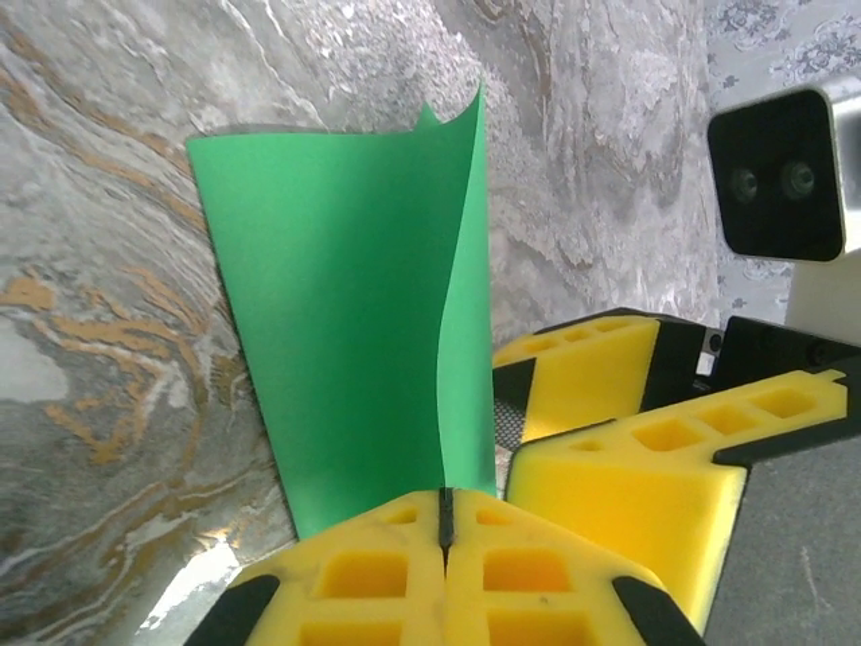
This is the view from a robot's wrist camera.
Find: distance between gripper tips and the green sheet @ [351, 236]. 6.0 cm
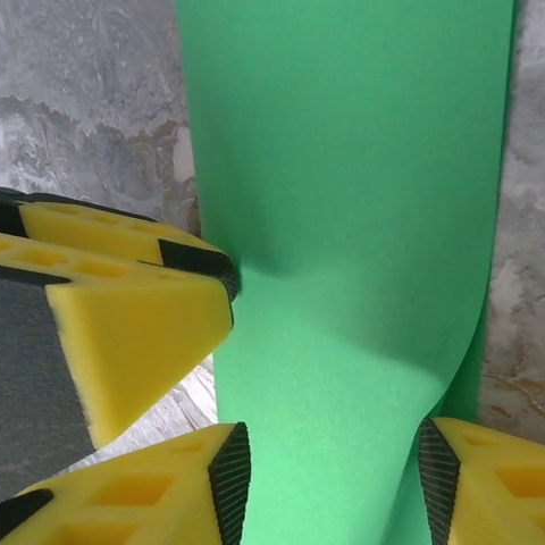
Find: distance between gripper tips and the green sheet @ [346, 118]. 6.9 cm
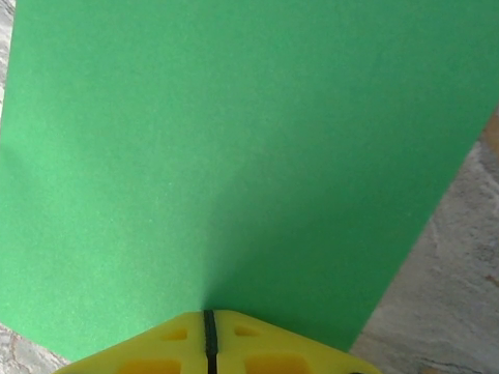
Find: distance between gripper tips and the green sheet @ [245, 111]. 5.2 cm
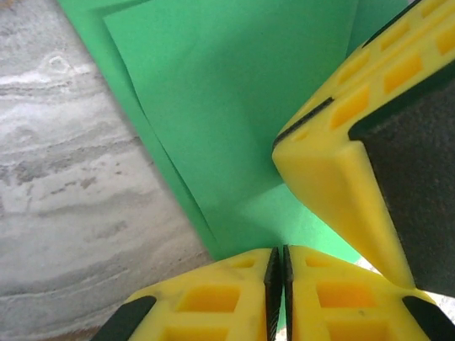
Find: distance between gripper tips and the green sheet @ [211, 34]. 6.4 cm
